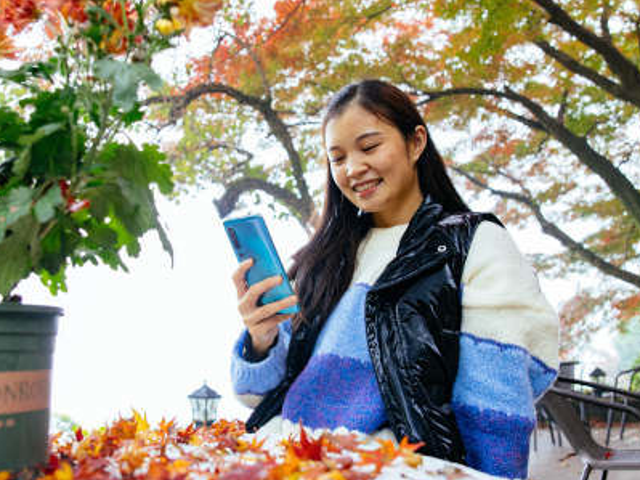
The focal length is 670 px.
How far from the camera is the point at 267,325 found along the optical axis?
153 centimetres

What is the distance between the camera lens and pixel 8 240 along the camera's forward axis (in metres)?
0.72

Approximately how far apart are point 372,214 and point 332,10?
5.61m

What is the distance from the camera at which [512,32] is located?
6.22 metres

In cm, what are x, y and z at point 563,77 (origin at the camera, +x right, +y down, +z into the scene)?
(270, -182, 794)

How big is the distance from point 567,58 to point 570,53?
809 mm

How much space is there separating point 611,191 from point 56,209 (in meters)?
8.68

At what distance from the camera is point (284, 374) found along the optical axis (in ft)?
5.58

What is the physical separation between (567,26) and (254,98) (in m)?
3.16

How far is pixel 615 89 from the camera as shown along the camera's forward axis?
705 centimetres

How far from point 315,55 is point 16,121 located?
22.2 feet

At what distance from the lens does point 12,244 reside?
724 mm

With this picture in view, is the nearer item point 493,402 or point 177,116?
point 493,402

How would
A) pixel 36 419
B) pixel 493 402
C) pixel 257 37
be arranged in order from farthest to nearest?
pixel 257 37
pixel 493 402
pixel 36 419

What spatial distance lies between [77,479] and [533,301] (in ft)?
3.26

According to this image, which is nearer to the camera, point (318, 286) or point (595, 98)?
point (318, 286)

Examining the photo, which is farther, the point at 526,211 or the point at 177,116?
the point at 526,211

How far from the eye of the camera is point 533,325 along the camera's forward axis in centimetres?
141

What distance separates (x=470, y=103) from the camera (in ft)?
26.1

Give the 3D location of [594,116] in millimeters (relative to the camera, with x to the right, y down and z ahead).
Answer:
(3109, -1421, 8164)

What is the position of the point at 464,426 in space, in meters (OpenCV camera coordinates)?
(0.29, 0.37, 1.41)

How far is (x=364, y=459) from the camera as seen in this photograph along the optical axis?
839 millimetres

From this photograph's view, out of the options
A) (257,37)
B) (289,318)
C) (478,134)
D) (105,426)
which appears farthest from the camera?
(478,134)
